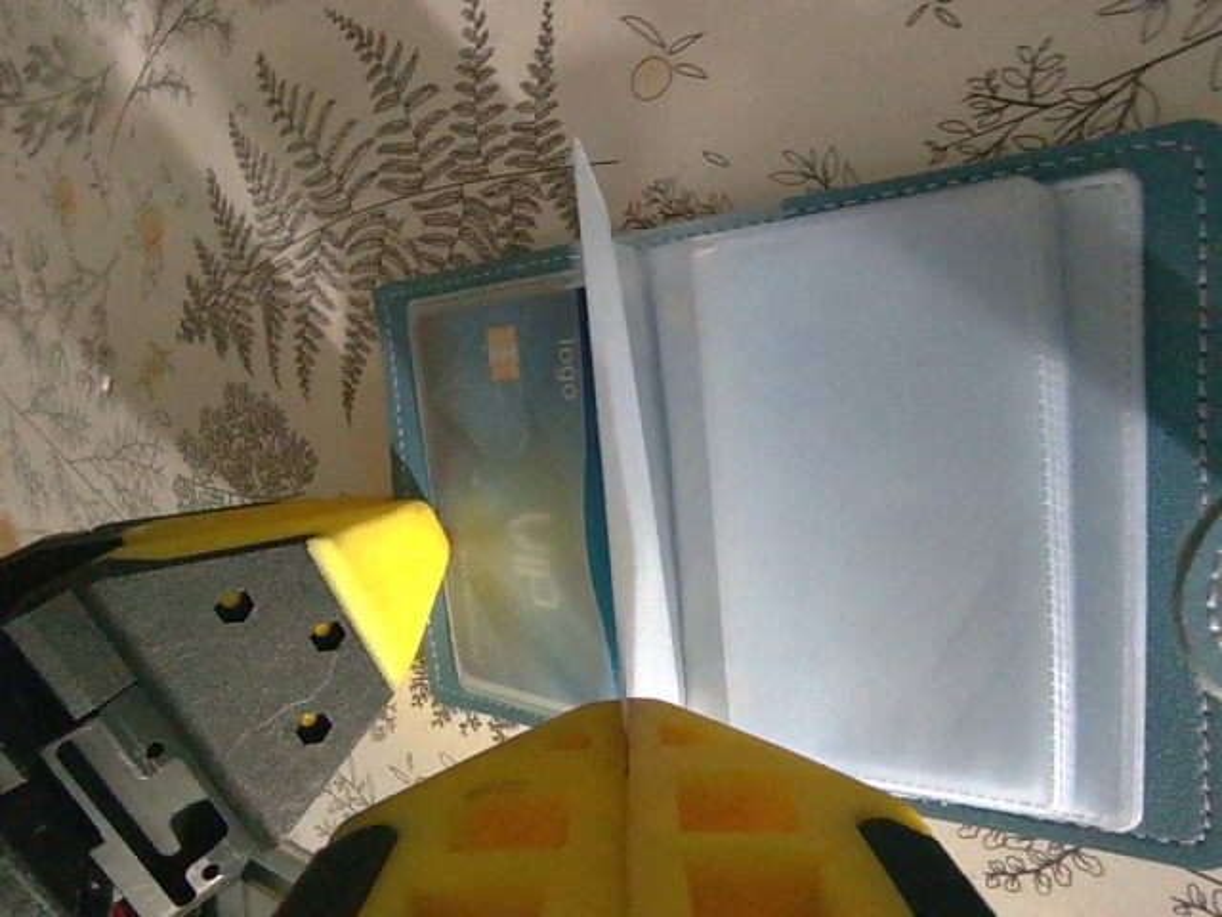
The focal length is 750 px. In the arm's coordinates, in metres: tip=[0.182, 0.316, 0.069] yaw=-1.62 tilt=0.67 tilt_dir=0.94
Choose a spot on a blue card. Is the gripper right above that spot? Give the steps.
Blue card: at (503, 505)
Going straight down, the gripper lands at: (768, 637)
Gap right in the image ≈ -0.058 m
Gap up in the image ≈ 0.020 m
Image right, in the arm's axes = (cos(yaw), sin(yaw)) = (cos(-1.62), sin(-1.62)) = (-0.049, -0.999)
Image up, in the arm's axes = (-sin(yaw), cos(yaw)) = (0.999, -0.049)
Move = gap right · image right + gap up · image up = -0.058 · (-0.049, -0.999) + 0.020 · (0.999, -0.049) = (0.023, 0.057) m
Target = tip + move = (0.182, 0.316) + (0.023, 0.057) = (0.205, 0.373) m
Distance to move = √(0.023² + 0.057²) = 0.061 m
Lined up (within 0.02 m)? 0.061 ≥ 0.02, so no
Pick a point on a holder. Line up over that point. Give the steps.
Holder: at (1156, 575)
Going straight down, the gripper lands at: (768, 637)
Gap right in the image ≈ 0.056 m
Gap up in the image ≈ 0.017 m
Image right, in the arm's axes = (cos(yaw), sin(yaw)) = (cos(-1.62), sin(-1.62)) = (-0.049, -0.999)
Image up, in the arm's axes = (-sin(yaw), cos(yaw)) = (0.999, -0.049)
Move = gap right · image right + gap up · image up = 0.056 · (-0.049, -0.999) + 0.017 · (0.999, -0.049) = (0.014, -0.057) m
Target = tip + move = (0.182, 0.316) + (0.014, -0.057) = (0.196, 0.259) m
Distance to move = √(0.014² + (-0.057)²) = 0.059 m
Lined up before moving (within 0.02 m)? 0.059 ≥ 0.02, so no
